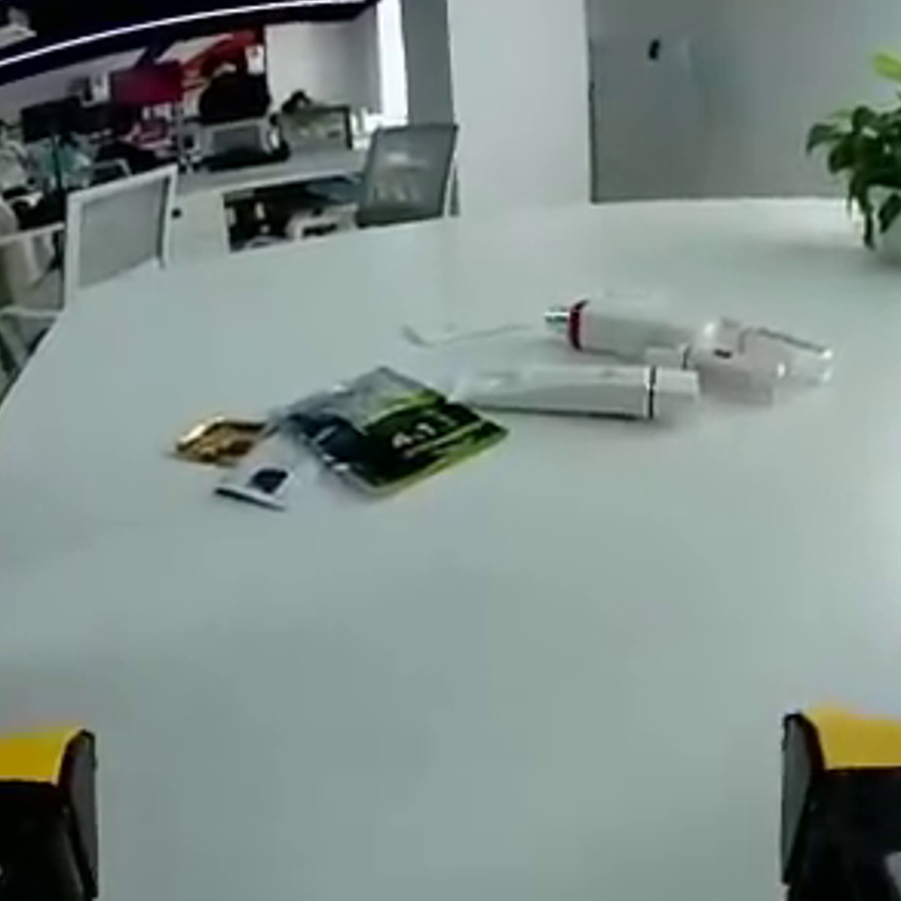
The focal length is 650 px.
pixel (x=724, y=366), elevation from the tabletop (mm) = 24
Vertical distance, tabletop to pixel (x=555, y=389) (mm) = 17
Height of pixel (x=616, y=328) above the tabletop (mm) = 28
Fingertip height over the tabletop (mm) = 122
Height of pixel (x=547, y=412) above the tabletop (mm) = 0
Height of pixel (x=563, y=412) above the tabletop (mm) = 0
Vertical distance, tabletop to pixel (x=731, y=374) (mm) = 19
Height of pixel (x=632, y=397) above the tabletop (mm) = 19
